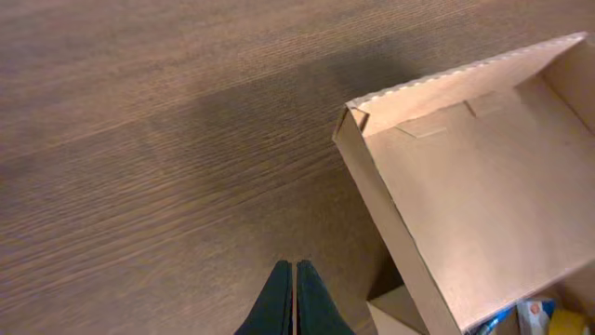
**Point <150, 110> is how far from the camera? (Unit: centimetres) No need to be exact. Just the number.**
26

**Depth to point <294, 280>, please. (Unit: centimetres) No need to be exact. Just the number.**
25

**How far off is point <520, 114> from whoever took this picture? (Unit: centimetres) No need to be exact. Just the number.**
23

**Range to point <251, 287>? (Unit: centimetres) No need to be exact. Just the number.**
25

**Seen from the camera, which is farther off, point <265, 85> or point <436, 315>?**
point <265, 85>

**how far away is point <224, 314> from the camera in this shot
(Unit: centimetres) No need to be exact. Just the number.**
24

**How far is it from point <520, 114> over to point <224, 314>? (Unit: centimetres) No need to be exact. Just the number.**
28

**distance from point <294, 280> to point <251, 287>? (Unit: centimetres) No need to be exact. Just the number.**
4

